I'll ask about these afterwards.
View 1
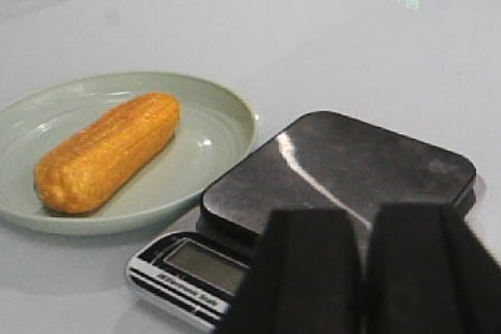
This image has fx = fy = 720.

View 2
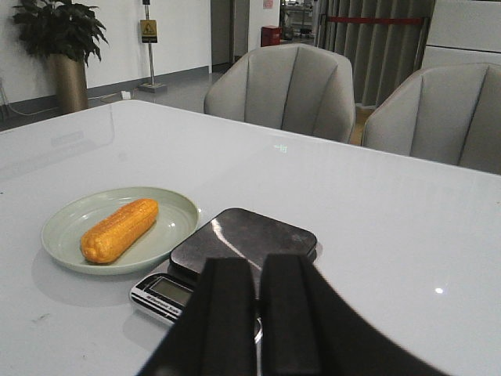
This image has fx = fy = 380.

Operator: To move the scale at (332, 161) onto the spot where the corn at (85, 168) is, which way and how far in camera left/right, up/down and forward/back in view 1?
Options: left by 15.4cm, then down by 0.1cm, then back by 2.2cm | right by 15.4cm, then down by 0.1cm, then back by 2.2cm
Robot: left by 15.4cm, then down by 0.1cm, then back by 2.2cm
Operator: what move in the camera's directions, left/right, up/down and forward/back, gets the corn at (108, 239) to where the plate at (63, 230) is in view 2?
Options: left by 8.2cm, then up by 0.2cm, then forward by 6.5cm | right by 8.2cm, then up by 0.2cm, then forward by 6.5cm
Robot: left by 8.2cm, then up by 0.2cm, then forward by 6.5cm
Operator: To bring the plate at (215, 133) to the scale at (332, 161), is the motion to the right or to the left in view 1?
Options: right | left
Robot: right
